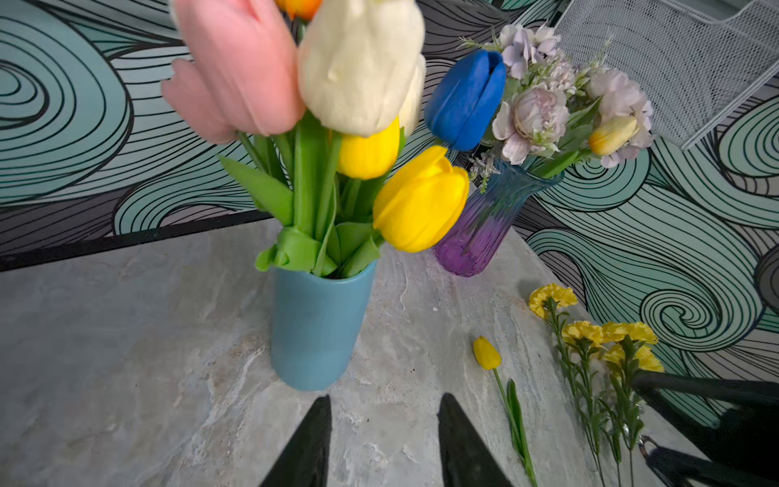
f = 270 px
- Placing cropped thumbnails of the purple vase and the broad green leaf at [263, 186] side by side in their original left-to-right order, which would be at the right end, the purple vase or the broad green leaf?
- the purple vase
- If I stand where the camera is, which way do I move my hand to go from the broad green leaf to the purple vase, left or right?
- right
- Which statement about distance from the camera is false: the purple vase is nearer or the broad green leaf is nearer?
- the purple vase is nearer
